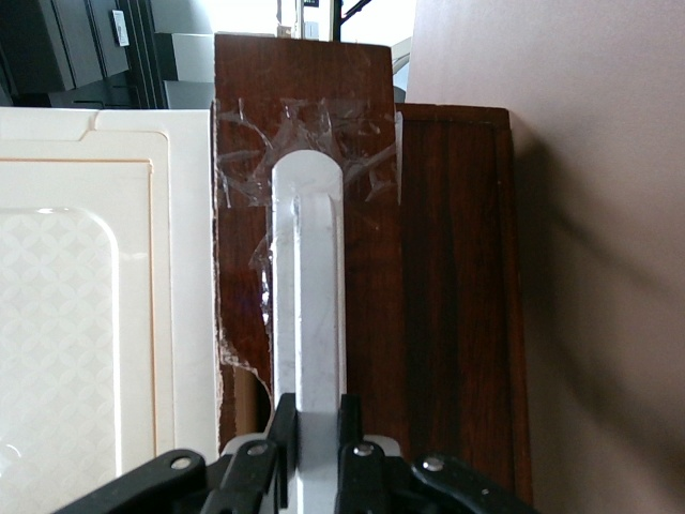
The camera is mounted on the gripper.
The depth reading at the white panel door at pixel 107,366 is 267 mm.
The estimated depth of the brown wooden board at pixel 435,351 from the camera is 283 mm.
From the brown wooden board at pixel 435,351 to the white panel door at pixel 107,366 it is 216 mm.
